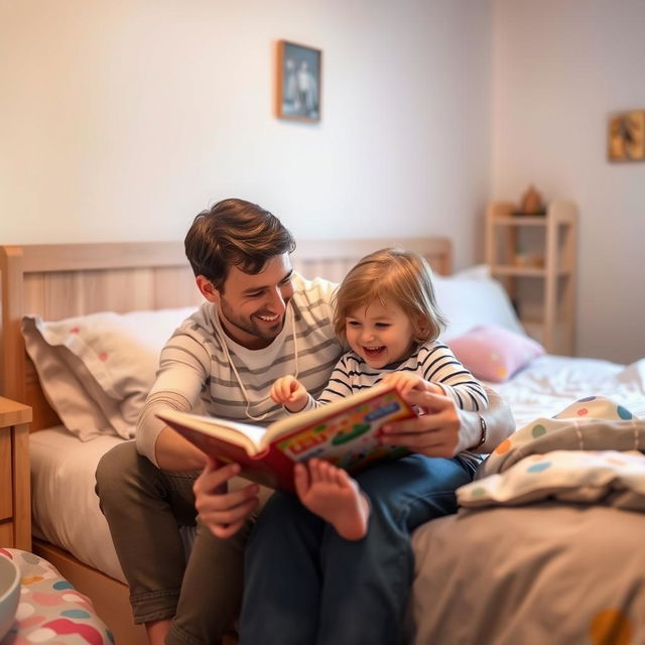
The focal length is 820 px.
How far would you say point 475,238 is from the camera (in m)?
3.57

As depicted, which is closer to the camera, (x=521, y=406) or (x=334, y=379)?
(x=334, y=379)

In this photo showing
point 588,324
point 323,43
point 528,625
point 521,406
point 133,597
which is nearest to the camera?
point 528,625

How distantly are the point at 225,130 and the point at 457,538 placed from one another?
1.69 metres

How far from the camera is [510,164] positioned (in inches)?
141

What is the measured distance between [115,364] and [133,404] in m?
0.11

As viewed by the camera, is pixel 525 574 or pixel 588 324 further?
pixel 588 324

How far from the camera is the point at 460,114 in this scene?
3.40 meters

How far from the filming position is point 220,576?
49.5 inches

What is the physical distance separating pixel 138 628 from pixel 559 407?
1.15m

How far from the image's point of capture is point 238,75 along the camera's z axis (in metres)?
2.48

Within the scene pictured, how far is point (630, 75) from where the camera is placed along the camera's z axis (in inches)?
125

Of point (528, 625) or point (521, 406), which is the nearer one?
point (528, 625)

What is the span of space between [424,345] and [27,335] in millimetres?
1011

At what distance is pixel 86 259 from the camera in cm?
211

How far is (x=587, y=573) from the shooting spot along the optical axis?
3.28 ft

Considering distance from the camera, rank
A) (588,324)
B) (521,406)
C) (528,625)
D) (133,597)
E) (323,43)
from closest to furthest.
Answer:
(528,625) → (133,597) → (521,406) → (323,43) → (588,324)

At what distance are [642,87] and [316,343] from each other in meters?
2.17

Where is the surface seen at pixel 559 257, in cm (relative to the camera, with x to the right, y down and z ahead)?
(101, -28, 348)

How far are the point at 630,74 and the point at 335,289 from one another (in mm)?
2104

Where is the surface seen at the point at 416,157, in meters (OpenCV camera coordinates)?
(0.37, -0.65, 3.20)

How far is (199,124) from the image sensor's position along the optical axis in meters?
2.39

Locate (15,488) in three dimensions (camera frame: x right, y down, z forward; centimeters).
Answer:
(-65, 35, 172)
